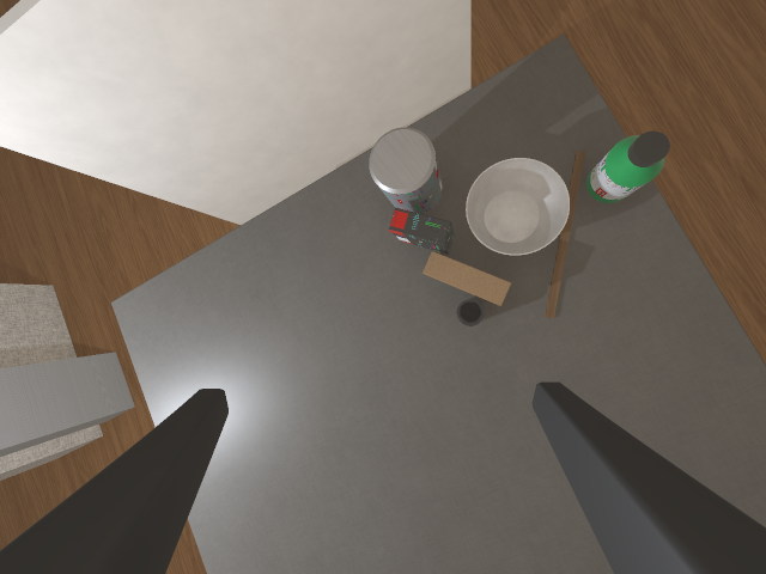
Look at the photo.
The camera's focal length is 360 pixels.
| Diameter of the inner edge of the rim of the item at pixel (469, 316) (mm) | 27 |
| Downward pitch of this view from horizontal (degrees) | 76 |
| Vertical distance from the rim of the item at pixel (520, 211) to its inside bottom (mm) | 51 |
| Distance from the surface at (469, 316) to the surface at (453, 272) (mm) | 71 |
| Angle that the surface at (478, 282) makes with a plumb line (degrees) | 90 |
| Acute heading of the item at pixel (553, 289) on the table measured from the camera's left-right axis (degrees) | 79 |
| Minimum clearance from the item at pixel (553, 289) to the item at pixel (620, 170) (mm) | 8 |
